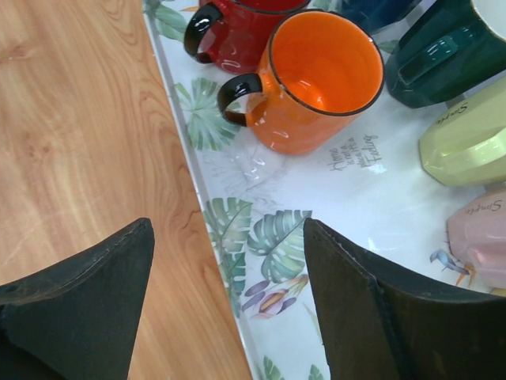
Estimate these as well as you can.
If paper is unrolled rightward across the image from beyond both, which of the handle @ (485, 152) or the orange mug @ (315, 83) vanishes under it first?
the orange mug
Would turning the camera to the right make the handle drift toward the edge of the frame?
no
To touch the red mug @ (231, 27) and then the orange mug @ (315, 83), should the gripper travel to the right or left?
right
